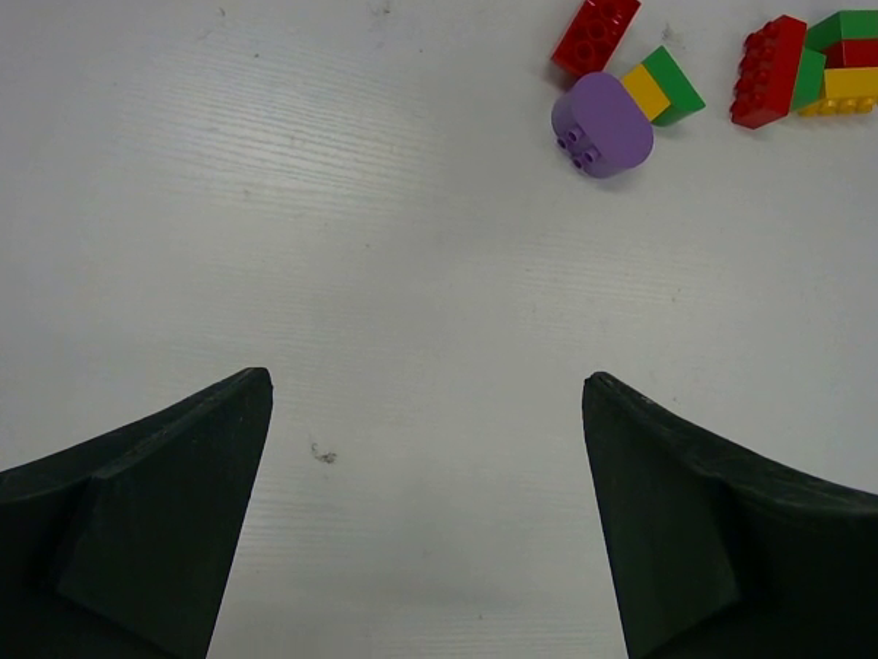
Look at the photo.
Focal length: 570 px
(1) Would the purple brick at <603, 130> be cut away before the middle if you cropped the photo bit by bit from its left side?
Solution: No.
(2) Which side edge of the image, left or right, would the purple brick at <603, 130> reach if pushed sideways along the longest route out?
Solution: Left.
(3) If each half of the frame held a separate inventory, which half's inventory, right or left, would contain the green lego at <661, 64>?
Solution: Right.
